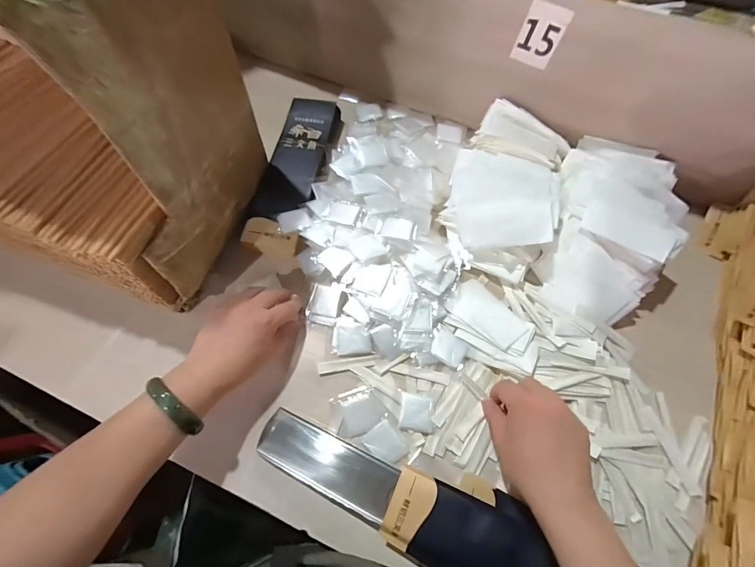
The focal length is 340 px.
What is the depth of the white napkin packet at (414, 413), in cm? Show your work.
Endpoints: (416, 393), (416, 432)
True size ≈ 4.5 cm
Size in the image = 432 − 393 = 39 px
Distance from the camera = focal length × true size ÷ size in the image = 340 × 4.5 ÷ 39 = 39.2 cm
